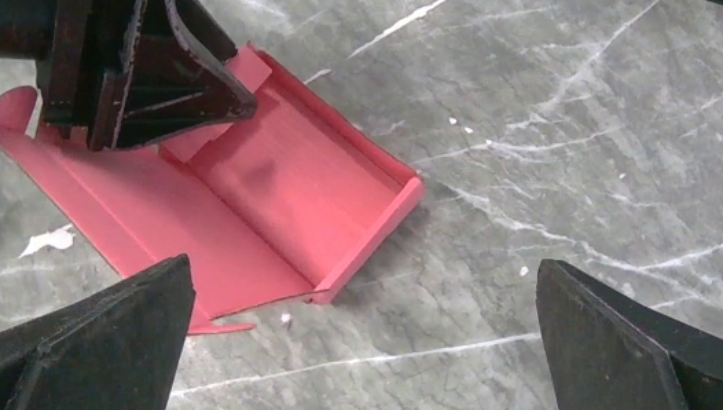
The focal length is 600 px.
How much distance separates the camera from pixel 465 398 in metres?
0.306

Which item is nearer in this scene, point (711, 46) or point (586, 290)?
point (586, 290)

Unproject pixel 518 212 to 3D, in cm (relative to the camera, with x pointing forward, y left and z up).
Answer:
(32.4, -8.7, -0.4)

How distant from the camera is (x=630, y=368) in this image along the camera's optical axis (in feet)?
0.300

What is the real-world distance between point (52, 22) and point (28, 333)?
0.549 ft

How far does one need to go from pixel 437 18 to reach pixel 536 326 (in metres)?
0.189

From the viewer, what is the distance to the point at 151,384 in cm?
12.6

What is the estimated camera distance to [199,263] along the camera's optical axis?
0.855ft

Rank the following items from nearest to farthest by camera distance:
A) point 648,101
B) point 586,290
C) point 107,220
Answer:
point 586,290, point 107,220, point 648,101

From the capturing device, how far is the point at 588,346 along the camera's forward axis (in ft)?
0.359

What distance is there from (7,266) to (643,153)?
1.227ft

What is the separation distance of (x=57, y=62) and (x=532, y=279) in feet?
0.796

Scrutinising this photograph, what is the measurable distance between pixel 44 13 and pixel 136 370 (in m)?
0.164

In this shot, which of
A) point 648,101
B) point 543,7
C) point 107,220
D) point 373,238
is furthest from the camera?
point 543,7

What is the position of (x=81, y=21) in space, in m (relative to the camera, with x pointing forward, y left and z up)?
(0.221, 0.102, 0.067)

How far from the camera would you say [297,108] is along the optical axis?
1.158ft

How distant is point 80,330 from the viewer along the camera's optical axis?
0.322 ft

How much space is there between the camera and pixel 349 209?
0.334 m

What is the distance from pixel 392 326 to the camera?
1.051ft

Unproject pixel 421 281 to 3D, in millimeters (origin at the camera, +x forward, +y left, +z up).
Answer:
(323, -33, -41)

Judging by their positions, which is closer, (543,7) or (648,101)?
(648,101)

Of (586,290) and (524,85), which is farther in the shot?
(524,85)

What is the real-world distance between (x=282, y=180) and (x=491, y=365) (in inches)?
6.03
